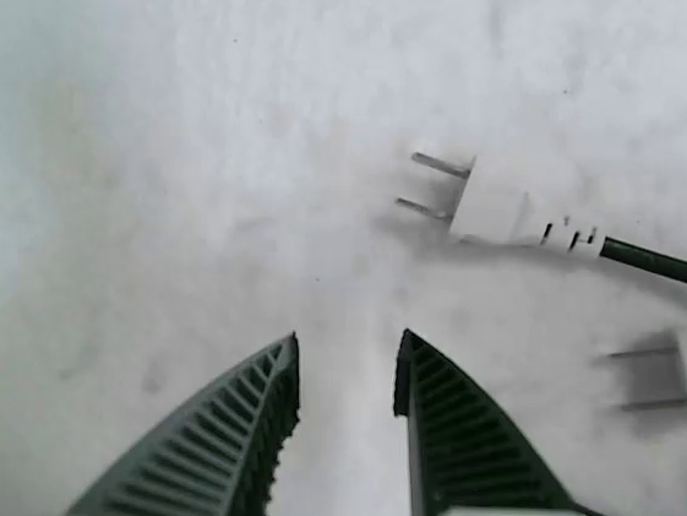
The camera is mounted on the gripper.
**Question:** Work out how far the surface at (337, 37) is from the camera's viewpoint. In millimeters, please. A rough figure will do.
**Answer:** roughly 139 mm

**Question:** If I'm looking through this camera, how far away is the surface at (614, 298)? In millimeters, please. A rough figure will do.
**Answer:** roughly 135 mm

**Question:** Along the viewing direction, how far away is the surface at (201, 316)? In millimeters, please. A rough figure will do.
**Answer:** roughly 144 mm

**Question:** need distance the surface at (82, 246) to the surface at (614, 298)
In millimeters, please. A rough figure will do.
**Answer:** roughly 135 mm

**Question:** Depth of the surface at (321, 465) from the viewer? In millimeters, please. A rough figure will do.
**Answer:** roughly 142 mm

